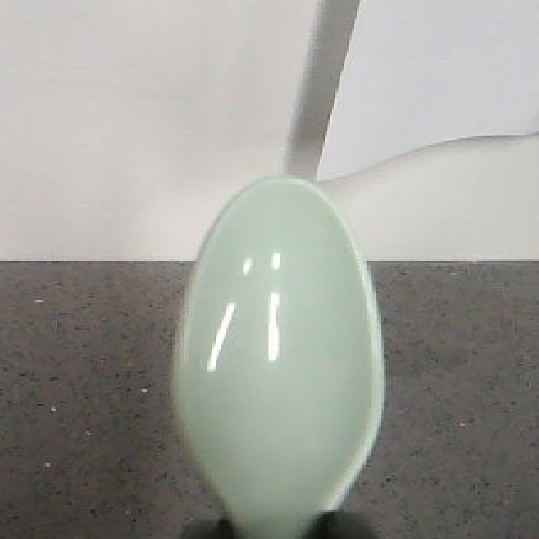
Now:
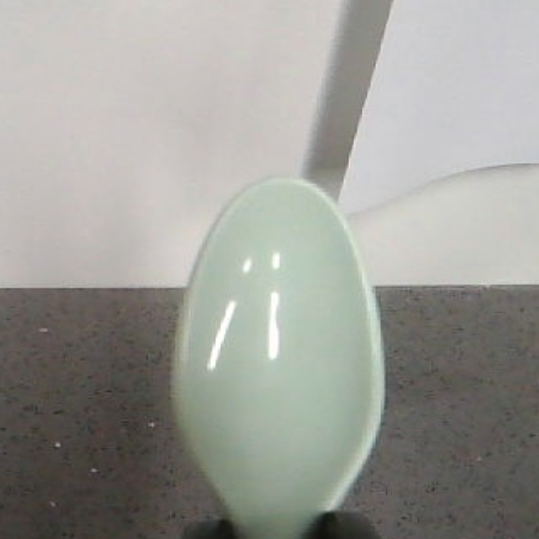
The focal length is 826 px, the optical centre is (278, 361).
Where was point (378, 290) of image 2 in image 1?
[365, 265]
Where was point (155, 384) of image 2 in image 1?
[148, 353]
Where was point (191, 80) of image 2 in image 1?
[180, 53]
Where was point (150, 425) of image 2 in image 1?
[143, 391]
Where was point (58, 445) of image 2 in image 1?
[53, 409]
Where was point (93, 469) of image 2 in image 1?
[87, 432]
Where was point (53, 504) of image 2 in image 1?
[48, 465]
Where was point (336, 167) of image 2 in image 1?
[316, 138]
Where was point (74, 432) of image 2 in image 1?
[69, 397]
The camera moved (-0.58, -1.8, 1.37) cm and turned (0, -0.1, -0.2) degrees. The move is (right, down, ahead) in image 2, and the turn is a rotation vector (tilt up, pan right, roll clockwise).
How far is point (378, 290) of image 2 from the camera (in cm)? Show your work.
Match in image 1: (365, 265)
Lens distortion: small
With the camera's turn undone = (365, 265) rotated by (0, 0.1, 0.2) degrees = (367, 265)
Shift in y = 265 - 290 = -25 px
Pixels from centre = 265 - 361 = -96 px
Depth = (focal length · move down - pixels from centre · move ahead) / shift = (826 · (-1.8) - (-96) · 1.37) / (-25) = (-1486.8 - (-131.52)) / (-25) = -1355.28 / (-25) = 54.2 cm
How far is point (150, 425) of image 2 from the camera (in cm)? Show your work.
Match in image 1: (143, 391)
Lens distortion: small
With the camera's turn undone = (143, 391) rotated by (0, 0.1, 0.2) degrees = (144, 391)
Shift in y = 391 - 425 = -34 px
Pixels from centre = 391 - 361 = 30 px
Depth = (focal length · move down - pixels from centre · move ahead) / shift = (826 · (-1.8) - 30 · 1.37) / (-34) = (-1486.8 - 41.1) / (-34) = -1527.9 / (-34) = 44.9 cm
